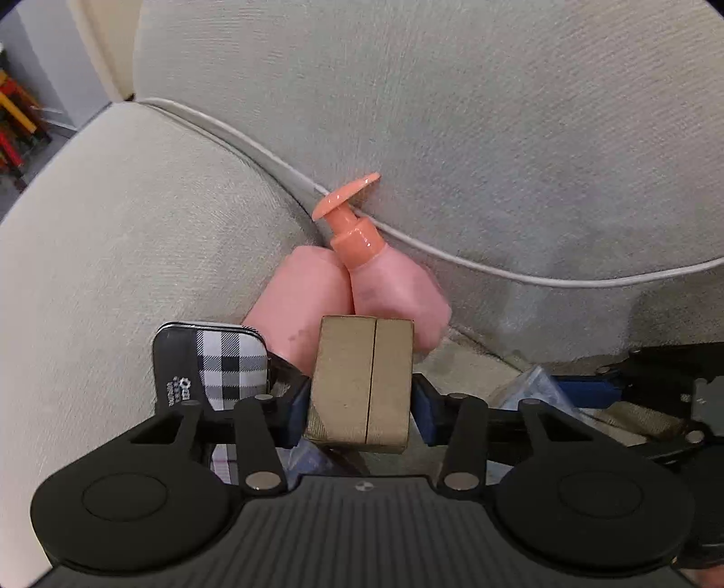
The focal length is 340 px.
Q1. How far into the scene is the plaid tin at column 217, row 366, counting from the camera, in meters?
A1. 0.139 m.

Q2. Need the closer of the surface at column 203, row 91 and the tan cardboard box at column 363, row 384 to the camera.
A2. The tan cardboard box at column 363, row 384.

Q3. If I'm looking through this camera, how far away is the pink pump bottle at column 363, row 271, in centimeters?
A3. 17.1 cm.

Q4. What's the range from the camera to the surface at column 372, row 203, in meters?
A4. 0.185 m.

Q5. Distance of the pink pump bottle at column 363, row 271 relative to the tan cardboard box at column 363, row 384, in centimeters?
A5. 6.3 cm.

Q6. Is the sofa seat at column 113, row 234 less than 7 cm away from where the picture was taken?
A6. No.

